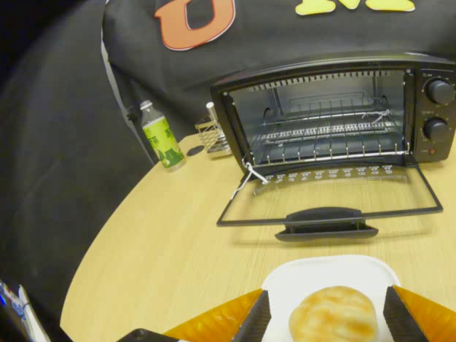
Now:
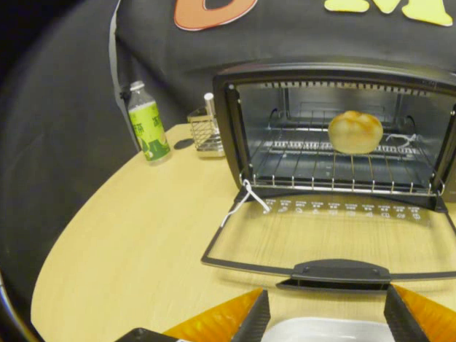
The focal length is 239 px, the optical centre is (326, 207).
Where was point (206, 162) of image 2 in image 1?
[217, 161]
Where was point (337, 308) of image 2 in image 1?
[329, 251]
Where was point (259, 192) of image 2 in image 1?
[259, 171]
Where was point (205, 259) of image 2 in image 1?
[220, 222]
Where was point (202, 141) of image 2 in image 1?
[211, 145]
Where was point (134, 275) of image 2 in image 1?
[163, 252]
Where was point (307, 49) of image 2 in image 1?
[289, 53]
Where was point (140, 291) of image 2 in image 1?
[169, 263]
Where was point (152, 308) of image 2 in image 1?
[179, 274]
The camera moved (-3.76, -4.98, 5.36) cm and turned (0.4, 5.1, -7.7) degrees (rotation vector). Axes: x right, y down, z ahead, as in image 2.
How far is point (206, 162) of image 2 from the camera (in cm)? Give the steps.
In image 1: (217, 161)
Lens distortion: too large to triangulate
Estimated depth: about 39.9 cm
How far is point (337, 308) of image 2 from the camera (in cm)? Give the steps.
In image 1: (329, 251)
Lens distortion: too large to triangulate
Estimated depth: about 20.1 cm
